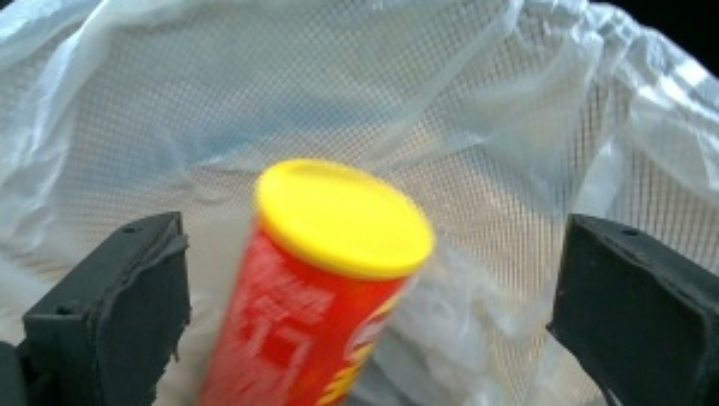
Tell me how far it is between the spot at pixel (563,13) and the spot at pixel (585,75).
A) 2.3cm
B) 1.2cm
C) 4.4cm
A) 2.3cm

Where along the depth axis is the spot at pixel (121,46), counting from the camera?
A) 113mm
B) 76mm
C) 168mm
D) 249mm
C) 168mm

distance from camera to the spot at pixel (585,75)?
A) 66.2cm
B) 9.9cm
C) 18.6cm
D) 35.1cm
C) 18.6cm

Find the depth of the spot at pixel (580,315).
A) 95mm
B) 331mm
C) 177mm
A) 95mm

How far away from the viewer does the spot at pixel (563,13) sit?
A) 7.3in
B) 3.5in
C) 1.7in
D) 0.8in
A) 7.3in

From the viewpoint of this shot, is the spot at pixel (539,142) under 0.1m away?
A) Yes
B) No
B) No

